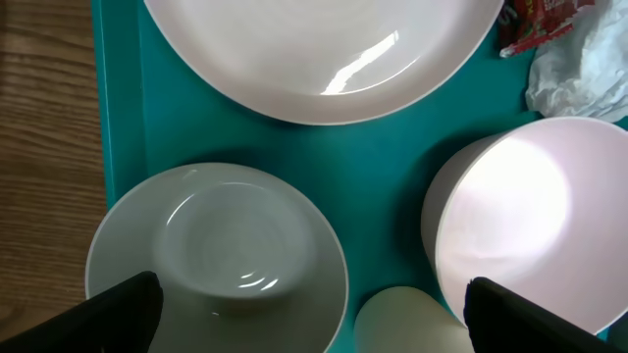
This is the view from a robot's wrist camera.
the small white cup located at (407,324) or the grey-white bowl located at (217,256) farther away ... grey-white bowl
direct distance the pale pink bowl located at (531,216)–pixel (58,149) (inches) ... 11.2
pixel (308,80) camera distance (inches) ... 6.9
